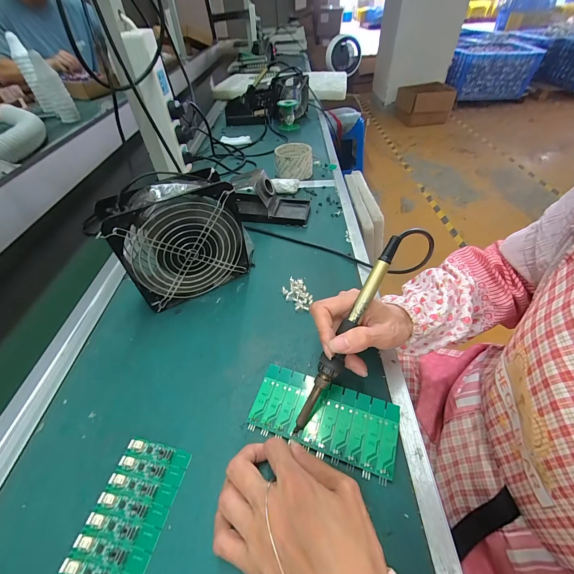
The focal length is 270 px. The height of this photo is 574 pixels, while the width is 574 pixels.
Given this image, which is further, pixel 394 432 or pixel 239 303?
pixel 239 303

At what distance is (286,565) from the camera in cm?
16.9

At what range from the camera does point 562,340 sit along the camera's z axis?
7.98 inches

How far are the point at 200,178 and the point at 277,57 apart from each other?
222.4cm

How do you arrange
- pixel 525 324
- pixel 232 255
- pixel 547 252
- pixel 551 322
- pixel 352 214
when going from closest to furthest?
pixel 551 322
pixel 525 324
pixel 547 252
pixel 232 255
pixel 352 214

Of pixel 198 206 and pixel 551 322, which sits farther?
pixel 198 206

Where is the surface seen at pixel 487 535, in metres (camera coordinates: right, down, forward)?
(0.221, 0.274, 0.302)

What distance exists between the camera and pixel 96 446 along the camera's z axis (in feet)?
0.88

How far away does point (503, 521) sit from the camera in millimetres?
291

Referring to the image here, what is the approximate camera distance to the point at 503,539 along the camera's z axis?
11.41 inches

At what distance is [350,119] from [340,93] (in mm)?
813

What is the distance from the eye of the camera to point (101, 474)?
249 millimetres

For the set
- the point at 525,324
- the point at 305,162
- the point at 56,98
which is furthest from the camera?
the point at 56,98

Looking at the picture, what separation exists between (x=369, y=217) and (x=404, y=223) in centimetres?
121.4

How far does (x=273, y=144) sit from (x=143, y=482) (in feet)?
2.65

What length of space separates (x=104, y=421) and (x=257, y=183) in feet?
1.31

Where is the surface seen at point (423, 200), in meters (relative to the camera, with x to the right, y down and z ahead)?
(1.020, -0.650, 2.053)

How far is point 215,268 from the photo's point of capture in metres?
0.38

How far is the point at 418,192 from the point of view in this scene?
6.984 ft

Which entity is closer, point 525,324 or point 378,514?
point 378,514

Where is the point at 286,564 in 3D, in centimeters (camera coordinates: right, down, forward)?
(0.0, 17.1, 17.0)

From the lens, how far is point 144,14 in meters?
0.49

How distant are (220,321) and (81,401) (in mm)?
170
